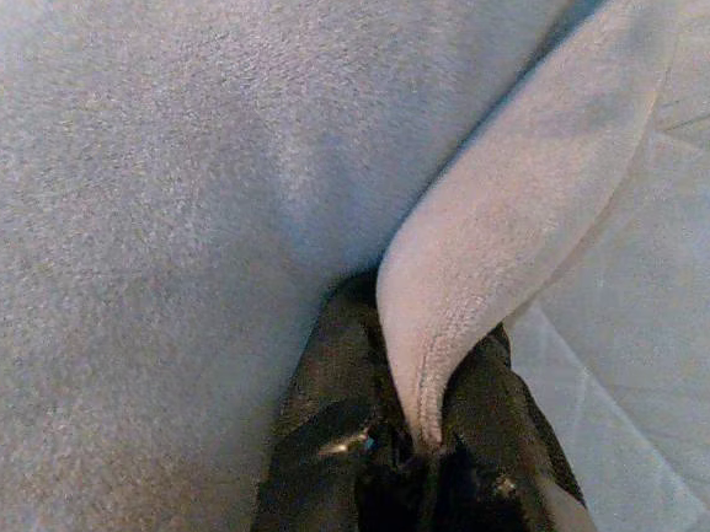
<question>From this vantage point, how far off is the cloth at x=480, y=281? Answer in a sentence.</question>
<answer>The range from the camera to the cloth at x=480, y=281 is 6.8cm.</answer>
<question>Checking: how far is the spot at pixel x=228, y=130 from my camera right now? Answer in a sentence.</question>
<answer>Measured from the camera, the spot at pixel x=228, y=130 is 7.4cm away.</answer>
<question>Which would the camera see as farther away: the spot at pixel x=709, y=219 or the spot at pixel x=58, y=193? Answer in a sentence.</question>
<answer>Of the spot at pixel x=709, y=219 and the spot at pixel x=58, y=193, the one sitting further away is the spot at pixel x=709, y=219.</answer>
